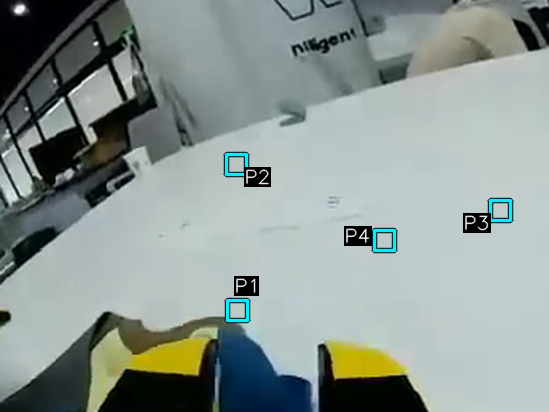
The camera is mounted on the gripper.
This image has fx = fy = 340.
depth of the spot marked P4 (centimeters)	28.9
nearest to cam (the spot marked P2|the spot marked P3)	spot marked P3
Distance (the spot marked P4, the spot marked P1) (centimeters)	14.1
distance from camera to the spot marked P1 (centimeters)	26.0
